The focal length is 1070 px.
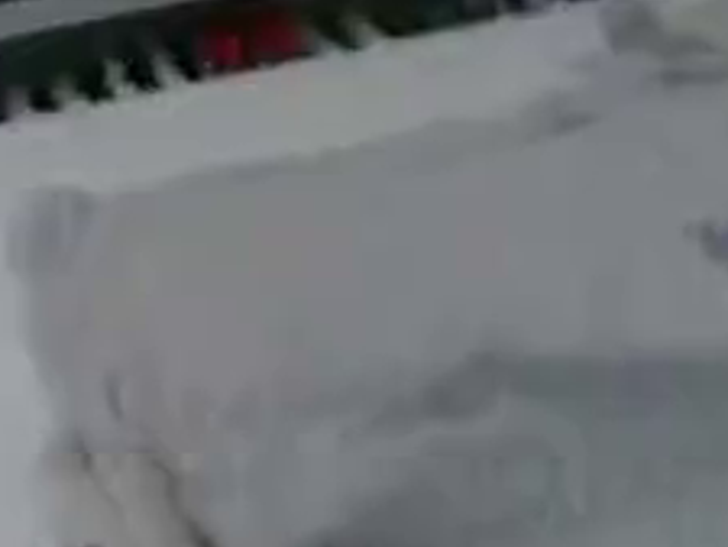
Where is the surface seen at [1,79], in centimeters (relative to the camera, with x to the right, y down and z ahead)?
(-54.8, -29.7, 156.2)

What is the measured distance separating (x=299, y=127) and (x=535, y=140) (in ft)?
0.44

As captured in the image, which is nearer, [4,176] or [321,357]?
[321,357]

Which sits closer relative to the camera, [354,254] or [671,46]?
[354,254]

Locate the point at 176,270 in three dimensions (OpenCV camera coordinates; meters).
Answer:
(-0.081, -0.001, 0.454)

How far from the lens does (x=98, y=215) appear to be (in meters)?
0.52

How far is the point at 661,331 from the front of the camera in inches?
15.26

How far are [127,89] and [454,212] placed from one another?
1.06m

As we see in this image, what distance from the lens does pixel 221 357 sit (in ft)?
1.27

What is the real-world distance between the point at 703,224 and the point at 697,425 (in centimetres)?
15.6

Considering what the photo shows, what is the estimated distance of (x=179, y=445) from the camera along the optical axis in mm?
340

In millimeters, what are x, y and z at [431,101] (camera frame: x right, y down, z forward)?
(35, -98, 636)

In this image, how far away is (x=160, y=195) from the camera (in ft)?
1.75

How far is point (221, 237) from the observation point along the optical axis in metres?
0.48

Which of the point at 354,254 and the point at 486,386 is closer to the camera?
the point at 486,386

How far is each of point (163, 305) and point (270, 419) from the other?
10.0cm

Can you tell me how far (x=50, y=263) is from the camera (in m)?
0.48

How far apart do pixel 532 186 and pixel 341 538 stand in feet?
0.83

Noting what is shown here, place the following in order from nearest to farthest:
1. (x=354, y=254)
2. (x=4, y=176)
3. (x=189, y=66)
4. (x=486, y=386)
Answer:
(x=486, y=386), (x=354, y=254), (x=4, y=176), (x=189, y=66)

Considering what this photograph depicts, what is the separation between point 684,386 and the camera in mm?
338

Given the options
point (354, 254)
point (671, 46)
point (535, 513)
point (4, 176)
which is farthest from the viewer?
point (671, 46)

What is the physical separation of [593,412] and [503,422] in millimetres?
27

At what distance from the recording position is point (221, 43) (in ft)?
4.93
